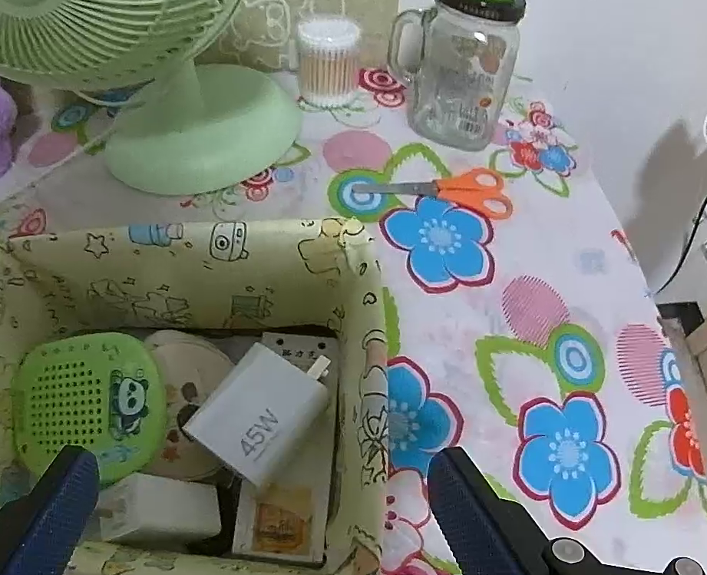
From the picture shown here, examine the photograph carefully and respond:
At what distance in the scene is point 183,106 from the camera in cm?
35.3

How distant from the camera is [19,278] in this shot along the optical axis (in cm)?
20.9

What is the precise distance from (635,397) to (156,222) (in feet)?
1.242

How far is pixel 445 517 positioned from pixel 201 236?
0.160 meters

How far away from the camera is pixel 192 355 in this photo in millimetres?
236

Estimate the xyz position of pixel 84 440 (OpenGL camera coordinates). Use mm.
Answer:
(-128, -73, -191)

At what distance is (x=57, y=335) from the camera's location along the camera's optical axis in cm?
24.5

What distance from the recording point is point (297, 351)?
0.843ft

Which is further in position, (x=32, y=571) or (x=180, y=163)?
(x=180, y=163)

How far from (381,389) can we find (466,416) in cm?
12.2

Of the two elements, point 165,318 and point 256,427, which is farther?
point 165,318

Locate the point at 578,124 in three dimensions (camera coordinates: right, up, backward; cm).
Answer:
(32.2, 22.7, -58.2)

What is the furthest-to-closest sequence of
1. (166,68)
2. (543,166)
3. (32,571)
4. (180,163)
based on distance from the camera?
(543,166) → (180,163) → (166,68) → (32,571)

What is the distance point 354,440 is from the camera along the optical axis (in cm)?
17.9

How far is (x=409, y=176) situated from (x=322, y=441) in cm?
23.3

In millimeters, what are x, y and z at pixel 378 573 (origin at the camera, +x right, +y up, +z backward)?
(12, -94, -137)

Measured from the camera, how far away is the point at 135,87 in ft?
1.362

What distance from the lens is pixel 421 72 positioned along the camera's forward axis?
14.30 inches

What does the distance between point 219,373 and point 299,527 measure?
0.091 m

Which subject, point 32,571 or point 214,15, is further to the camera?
point 214,15

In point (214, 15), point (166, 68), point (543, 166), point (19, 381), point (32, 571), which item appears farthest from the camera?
point (543, 166)

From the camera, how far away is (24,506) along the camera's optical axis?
7.1cm

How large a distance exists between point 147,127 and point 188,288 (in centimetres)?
21.2
